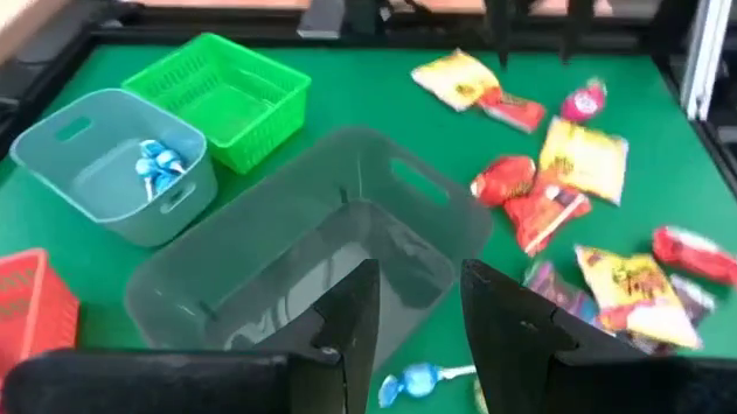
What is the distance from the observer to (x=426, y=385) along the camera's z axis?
0.242m

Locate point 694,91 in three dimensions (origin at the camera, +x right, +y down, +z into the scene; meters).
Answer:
(0.350, -0.124, 0.400)

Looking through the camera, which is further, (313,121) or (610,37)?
(610,37)

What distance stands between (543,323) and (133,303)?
0.220 metres

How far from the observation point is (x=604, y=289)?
27.1 centimetres

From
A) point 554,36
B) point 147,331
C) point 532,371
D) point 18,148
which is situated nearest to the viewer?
point 532,371

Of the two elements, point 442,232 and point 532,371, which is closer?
point 532,371

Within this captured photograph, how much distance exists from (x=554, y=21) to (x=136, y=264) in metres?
0.552

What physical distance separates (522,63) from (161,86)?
412 mm

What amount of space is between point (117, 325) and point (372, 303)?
0.287 metres

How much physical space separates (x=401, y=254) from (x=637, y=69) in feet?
1.275

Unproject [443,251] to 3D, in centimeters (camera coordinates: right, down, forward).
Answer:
(6.1, 3.6, 30.8)

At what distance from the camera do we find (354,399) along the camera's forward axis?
68 millimetres

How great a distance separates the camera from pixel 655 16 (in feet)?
1.428

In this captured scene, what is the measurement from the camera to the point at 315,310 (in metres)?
0.072

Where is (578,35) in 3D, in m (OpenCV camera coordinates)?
(0.129, -0.105, 0.229)

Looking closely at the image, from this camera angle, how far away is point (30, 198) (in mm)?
357

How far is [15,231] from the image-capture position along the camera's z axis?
1.103ft

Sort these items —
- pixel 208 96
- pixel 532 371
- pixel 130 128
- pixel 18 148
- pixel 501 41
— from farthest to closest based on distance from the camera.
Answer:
pixel 208 96 → pixel 130 128 → pixel 18 148 → pixel 501 41 → pixel 532 371

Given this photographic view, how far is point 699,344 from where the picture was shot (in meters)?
0.240

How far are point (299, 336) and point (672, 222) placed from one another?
1.257ft

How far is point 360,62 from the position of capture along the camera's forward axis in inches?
18.46

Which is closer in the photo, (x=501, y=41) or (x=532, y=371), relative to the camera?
(x=532, y=371)
